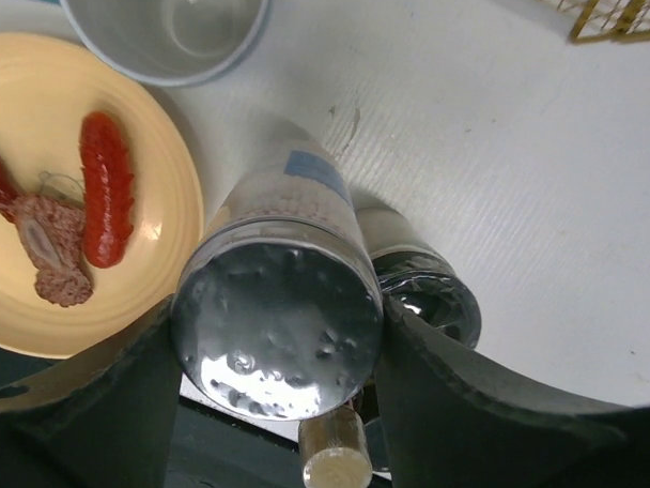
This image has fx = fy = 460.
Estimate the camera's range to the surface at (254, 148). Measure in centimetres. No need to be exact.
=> 29 cm
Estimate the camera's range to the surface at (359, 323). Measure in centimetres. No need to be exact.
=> 12 cm
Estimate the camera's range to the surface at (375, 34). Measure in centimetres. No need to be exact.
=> 28 cm
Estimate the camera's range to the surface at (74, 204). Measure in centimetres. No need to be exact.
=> 28 cm
